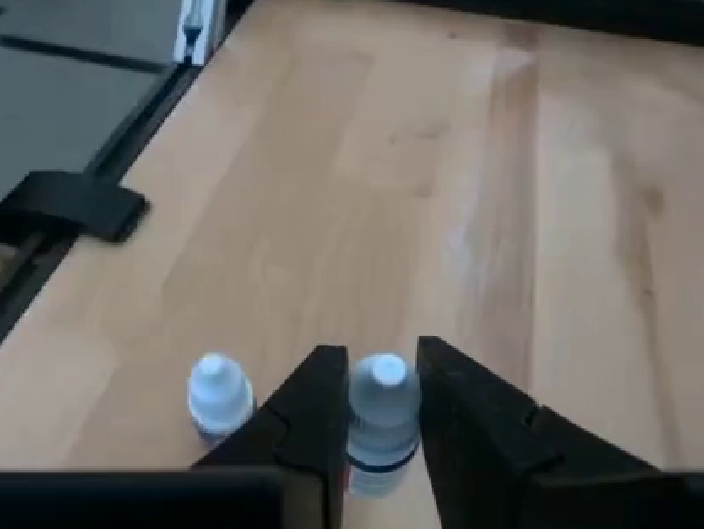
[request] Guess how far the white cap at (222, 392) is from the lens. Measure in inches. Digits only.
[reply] 5.4
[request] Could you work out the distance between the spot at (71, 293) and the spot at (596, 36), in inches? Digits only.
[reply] 13.2
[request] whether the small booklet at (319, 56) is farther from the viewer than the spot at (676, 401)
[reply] No small booklet in view.
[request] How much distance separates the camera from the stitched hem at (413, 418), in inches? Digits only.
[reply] No stitched hem visible.
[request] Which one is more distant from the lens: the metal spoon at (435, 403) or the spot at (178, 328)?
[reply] No metal spoon in view.
